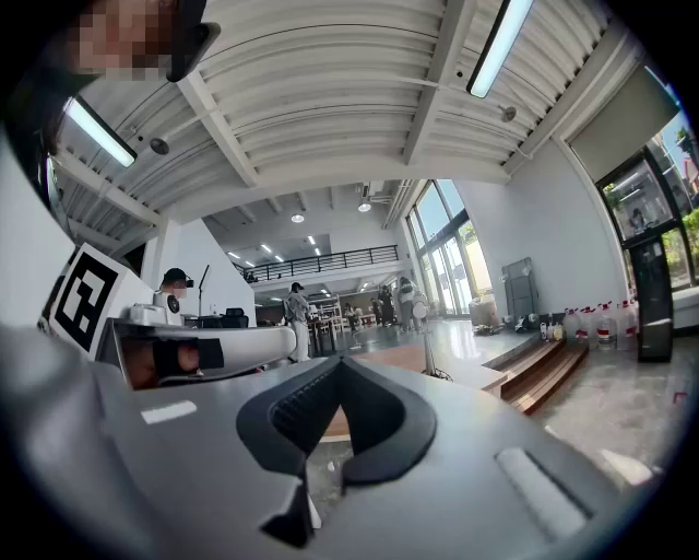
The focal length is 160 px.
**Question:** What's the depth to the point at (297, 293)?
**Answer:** 3.29 meters

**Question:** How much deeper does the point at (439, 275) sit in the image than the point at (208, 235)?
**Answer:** 1.82 meters

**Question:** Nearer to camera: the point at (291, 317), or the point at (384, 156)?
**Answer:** The point at (384, 156)

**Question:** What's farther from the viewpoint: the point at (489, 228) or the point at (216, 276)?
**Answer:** The point at (216, 276)

